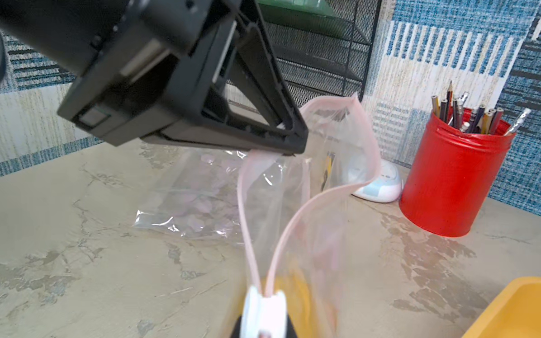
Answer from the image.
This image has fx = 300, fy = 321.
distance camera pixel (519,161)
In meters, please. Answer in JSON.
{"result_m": 0.556}
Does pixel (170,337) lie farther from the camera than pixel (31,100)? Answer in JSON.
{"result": false}
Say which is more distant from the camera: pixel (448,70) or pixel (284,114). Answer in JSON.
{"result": "pixel (448,70)"}
